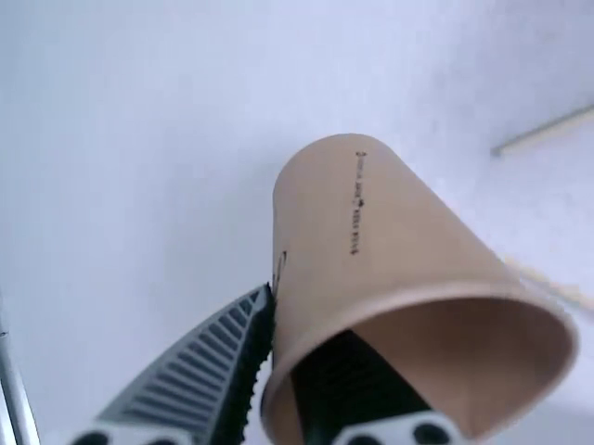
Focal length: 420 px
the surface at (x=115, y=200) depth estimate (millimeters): 307
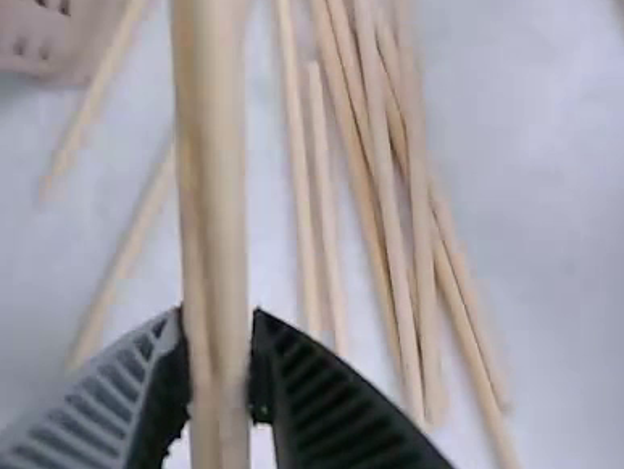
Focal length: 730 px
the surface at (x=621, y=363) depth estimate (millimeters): 245
